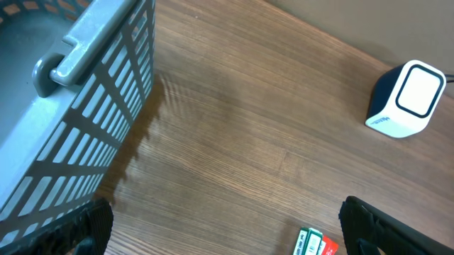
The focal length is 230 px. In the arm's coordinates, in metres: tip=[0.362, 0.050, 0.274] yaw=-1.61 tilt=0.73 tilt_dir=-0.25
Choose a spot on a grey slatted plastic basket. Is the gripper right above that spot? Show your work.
Grey slatted plastic basket: pixel (84, 106)
Where the gripper would land: (193, 192)
Offset right in the image: about -0.087 m
Offset up in the image: about 0.062 m
Image right, in the arm's axes = (cos(yaw), sin(yaw)) = (cos(-1.61), sin(-1.61)) = (-0.039, -0.999)
Image up, in the arm's axes = (-sin(yaw), cos(yaw)) = (0.999, -0.039)
Move = offset right * image right + offset up * image up = -0.087 * (-0.039, -0.999) + 0.062 * (0.999, -0.039) = (0.065, 0.084) m
New position = tip + move = (0.362, 0.050) + (0.065, 0.084) = (0.427, 0.134) m
Length of the move = sqrt(0.065^2 + 0.084^2) = 0.106 m
Lined up (within 0.02 m)? 0.106 >= 0.02, so no
